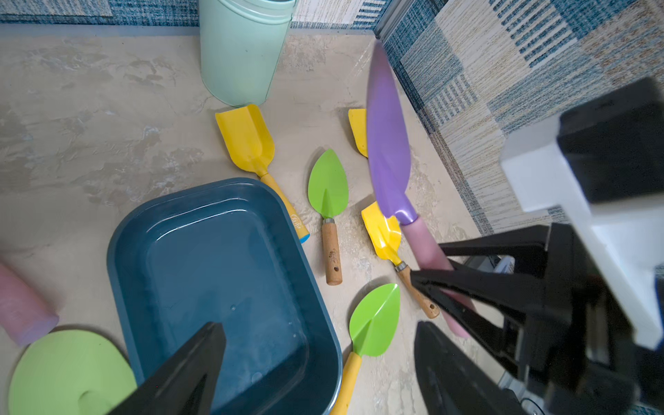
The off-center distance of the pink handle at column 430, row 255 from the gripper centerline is 75 mm to the right.
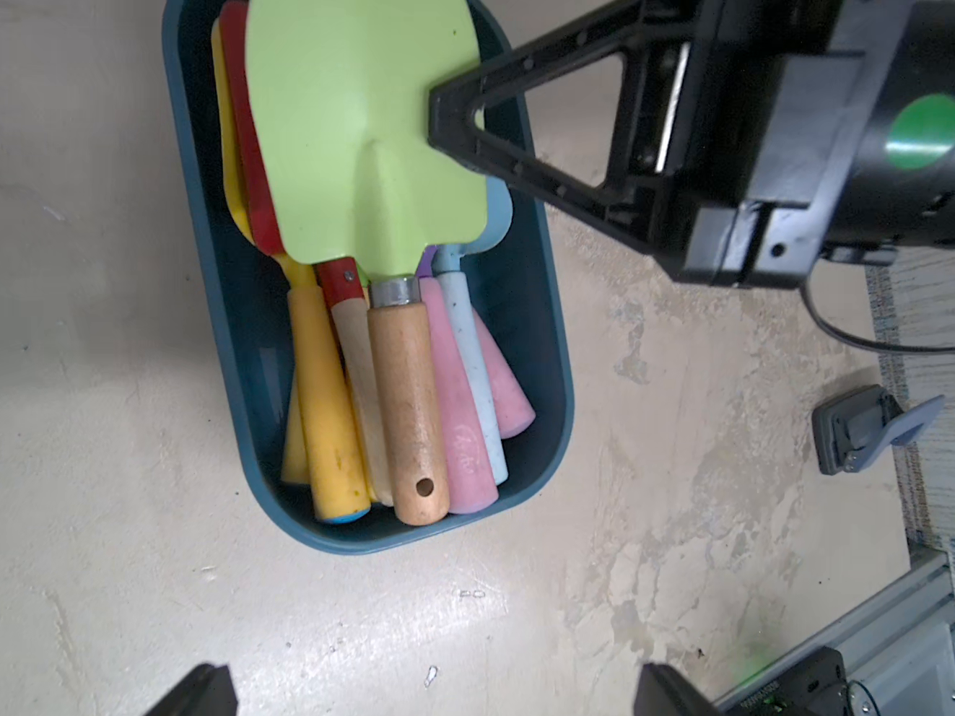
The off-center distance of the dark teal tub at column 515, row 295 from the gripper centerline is 44 mm to the right.
